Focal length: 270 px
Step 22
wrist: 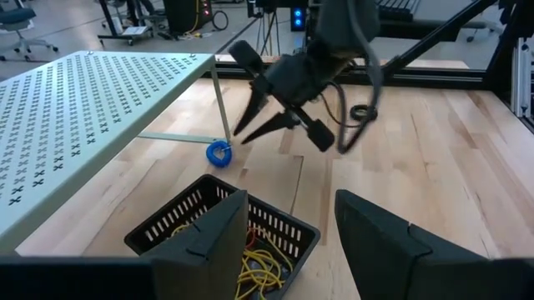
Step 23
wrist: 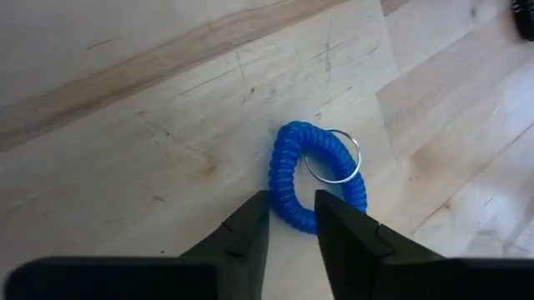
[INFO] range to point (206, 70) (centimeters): 9
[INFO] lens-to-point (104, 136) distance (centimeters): 8
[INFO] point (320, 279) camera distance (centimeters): 13
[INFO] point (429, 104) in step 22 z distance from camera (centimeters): 53
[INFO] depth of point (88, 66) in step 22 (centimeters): 36
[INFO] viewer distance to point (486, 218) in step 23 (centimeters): 20
